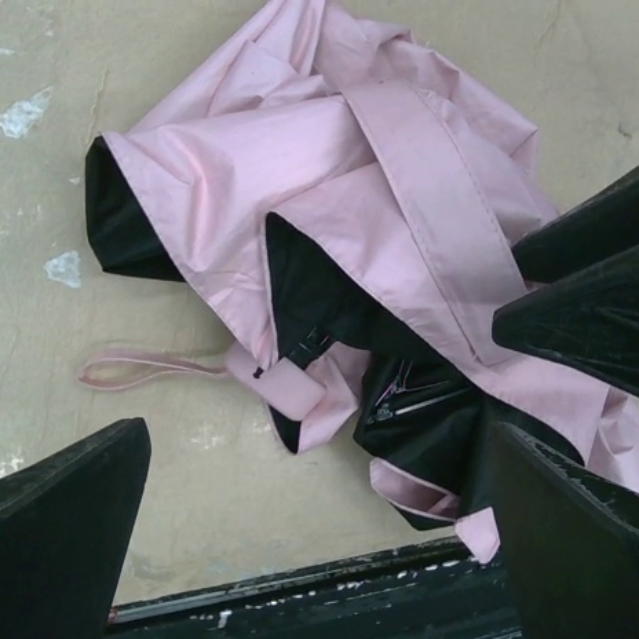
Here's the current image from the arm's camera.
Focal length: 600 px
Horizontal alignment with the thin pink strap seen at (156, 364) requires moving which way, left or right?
left
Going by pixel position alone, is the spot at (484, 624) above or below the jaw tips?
below
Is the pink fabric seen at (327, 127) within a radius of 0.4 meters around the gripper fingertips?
yes
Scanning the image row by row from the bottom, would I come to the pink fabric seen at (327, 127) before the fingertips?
no
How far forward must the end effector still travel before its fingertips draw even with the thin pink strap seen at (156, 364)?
approx. 0.108 meters
